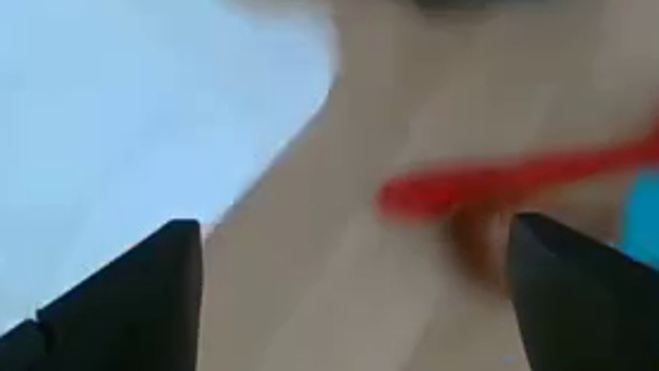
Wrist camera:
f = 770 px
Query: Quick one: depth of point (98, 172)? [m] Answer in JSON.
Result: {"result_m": 0.292}
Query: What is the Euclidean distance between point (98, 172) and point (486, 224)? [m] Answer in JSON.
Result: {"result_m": 0.152}
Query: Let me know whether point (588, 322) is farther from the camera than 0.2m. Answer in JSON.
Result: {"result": false}
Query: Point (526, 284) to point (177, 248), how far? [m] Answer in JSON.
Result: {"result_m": 0.045}
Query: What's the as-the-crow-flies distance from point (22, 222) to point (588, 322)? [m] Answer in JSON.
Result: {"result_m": 0.238}
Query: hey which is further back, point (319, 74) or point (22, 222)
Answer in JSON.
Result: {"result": "point (22, 222)"}
